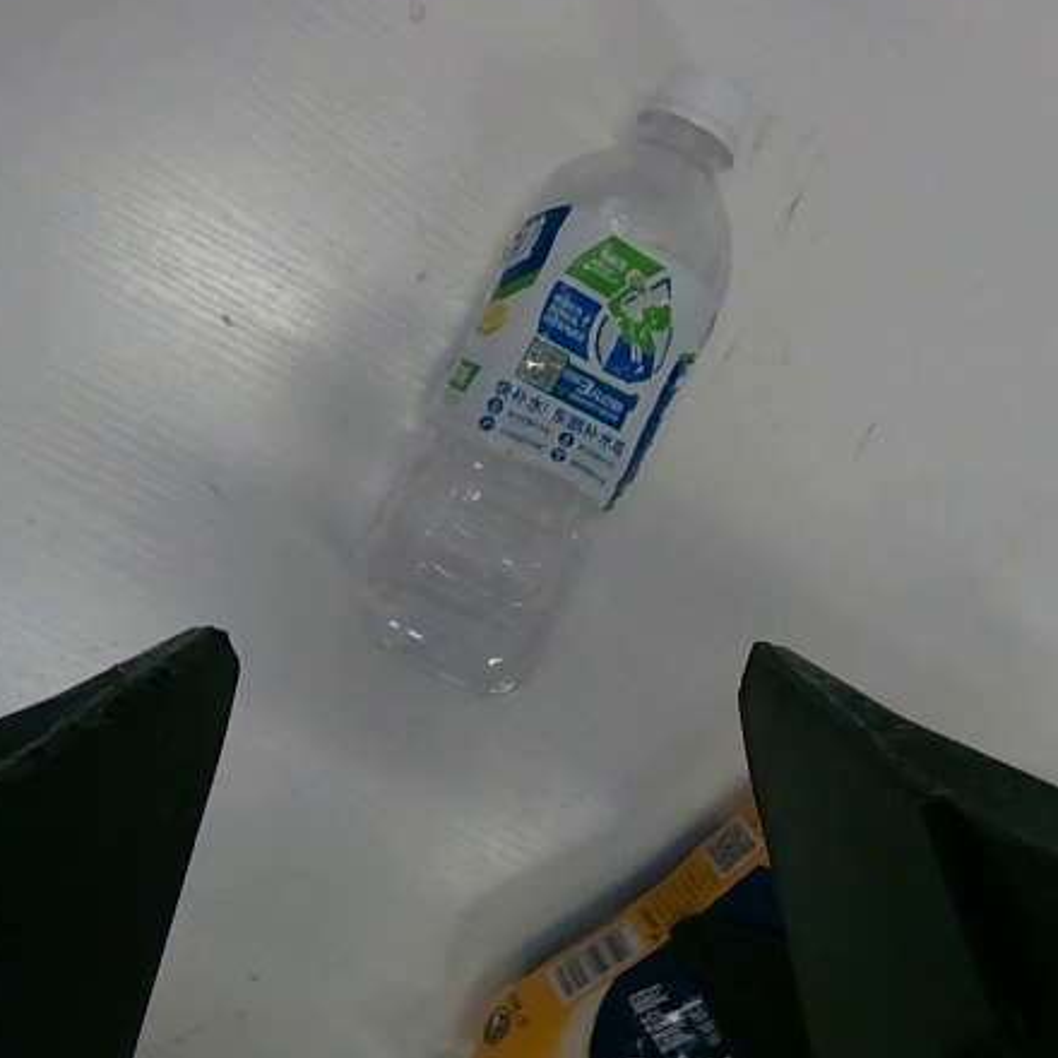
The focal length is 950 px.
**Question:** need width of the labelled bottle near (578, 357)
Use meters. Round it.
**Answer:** 0.06m

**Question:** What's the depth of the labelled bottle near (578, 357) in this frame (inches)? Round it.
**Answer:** 10in

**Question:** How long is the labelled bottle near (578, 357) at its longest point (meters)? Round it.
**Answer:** 0.19m

